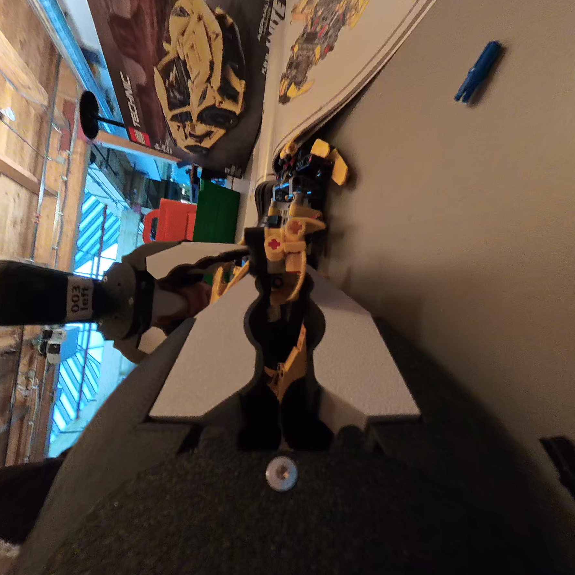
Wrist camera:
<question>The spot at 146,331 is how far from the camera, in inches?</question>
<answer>About 9.2 inches</answer>
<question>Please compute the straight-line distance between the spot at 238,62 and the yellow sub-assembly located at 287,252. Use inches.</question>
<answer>About 17.9 inches</answer>
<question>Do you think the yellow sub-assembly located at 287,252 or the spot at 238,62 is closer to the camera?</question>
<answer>The yellow sub-assembly located at 287,252</answer>
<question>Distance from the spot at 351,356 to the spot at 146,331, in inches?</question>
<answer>About 8.4 inches</answer>
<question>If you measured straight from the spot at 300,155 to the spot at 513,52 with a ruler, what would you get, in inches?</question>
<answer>About 5.1 inches</answer>
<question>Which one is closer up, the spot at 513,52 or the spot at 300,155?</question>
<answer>The spot at 513,52</answer>
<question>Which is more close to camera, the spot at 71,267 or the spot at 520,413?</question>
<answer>The spot at 520,413</answer>
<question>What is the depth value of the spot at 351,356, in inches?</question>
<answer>About 3.1 inches</answer>
